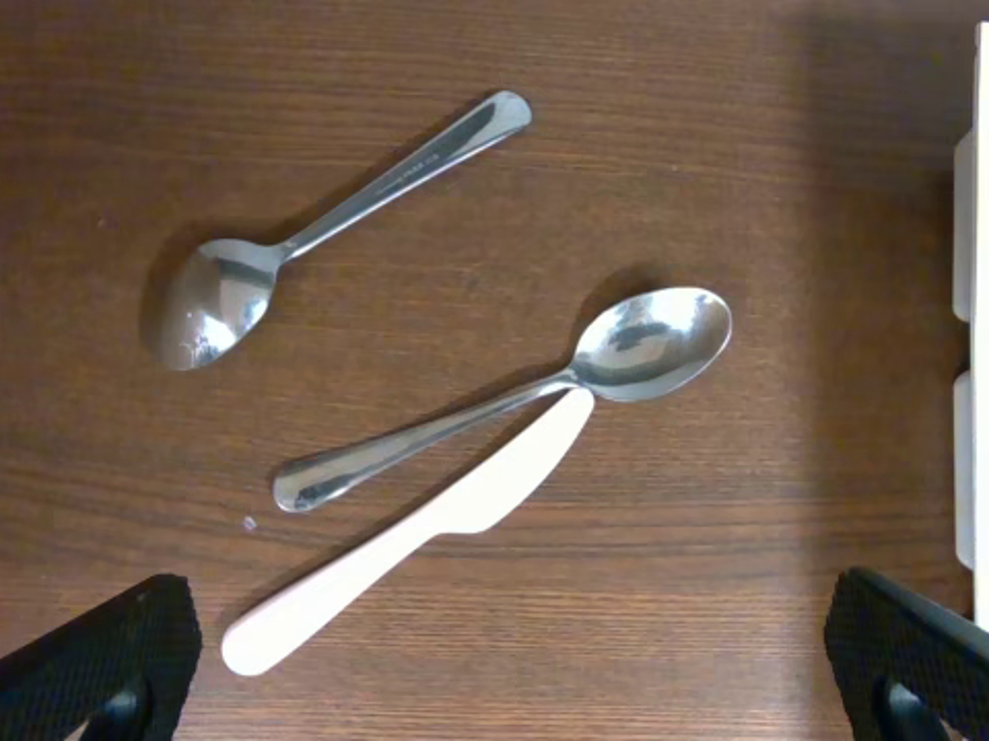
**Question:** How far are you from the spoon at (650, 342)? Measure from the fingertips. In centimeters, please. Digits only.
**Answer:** 19.6

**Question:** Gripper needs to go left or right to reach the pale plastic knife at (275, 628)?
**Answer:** left

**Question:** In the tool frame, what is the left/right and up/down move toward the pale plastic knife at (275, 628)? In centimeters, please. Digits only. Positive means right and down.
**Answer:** (-9.5, 13.5)

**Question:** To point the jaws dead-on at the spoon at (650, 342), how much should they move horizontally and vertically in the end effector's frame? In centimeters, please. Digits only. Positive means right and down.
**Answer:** (5.5, 3.9)

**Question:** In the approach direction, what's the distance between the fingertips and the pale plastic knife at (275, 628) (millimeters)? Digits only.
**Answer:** 121

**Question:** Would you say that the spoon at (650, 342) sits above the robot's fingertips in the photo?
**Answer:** yes

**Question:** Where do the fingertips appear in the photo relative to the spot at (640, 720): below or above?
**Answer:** above

